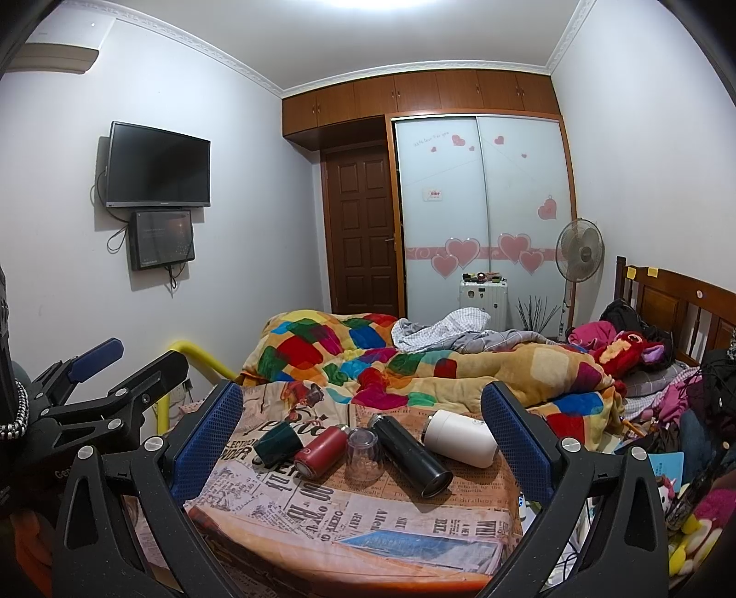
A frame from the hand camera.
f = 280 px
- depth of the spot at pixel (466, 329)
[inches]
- About 41.9 inches.
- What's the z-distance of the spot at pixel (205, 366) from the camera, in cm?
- The spot at pixel (205, 366) sits about 151.9 centimetres away.
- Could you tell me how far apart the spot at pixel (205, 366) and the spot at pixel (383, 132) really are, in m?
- About 2.500 metres apart.
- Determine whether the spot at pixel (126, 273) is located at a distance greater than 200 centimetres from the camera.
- No
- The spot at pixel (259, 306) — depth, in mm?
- Its depth is about 2104 millimetres.
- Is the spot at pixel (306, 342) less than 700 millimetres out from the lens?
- No
